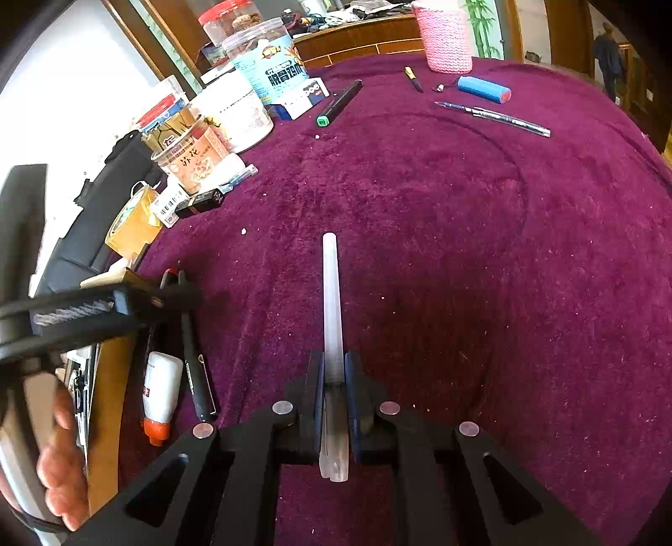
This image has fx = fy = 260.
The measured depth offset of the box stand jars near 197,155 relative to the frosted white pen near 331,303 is 10.3 cm.
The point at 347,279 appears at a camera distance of 15.2 cm.
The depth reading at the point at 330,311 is 13.8 cm.
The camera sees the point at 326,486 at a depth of 10.0 cm.
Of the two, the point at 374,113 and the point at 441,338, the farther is the point at 374,113.
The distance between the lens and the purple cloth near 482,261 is 12.8 cm.
